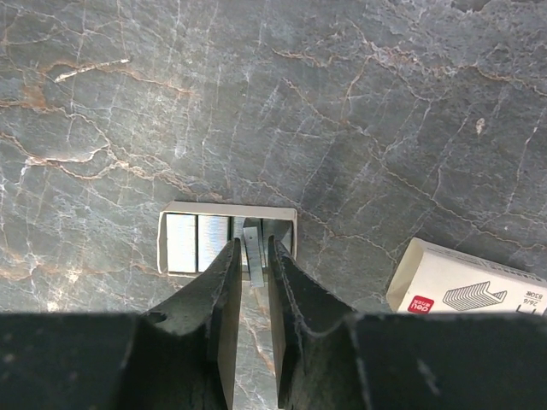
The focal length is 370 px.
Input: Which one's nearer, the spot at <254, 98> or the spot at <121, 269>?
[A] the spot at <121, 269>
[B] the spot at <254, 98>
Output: B
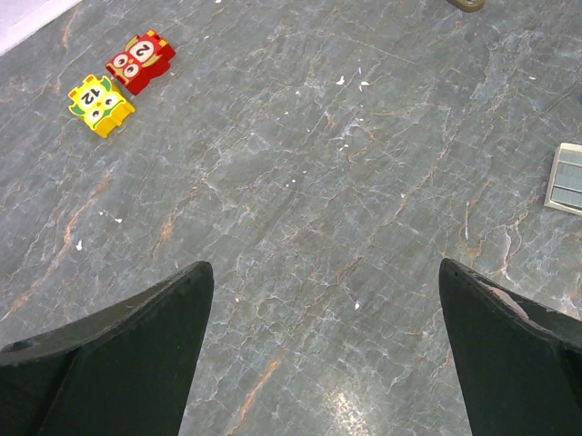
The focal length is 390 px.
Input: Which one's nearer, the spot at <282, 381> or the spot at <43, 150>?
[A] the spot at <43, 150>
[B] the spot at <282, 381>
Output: B
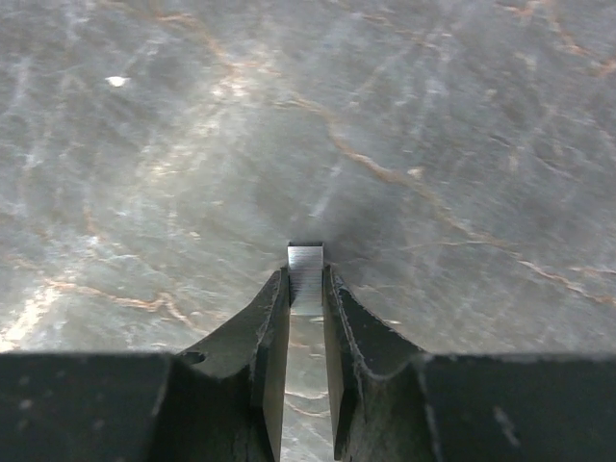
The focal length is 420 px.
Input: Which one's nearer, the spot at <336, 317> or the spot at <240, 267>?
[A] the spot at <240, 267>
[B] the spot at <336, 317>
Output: B
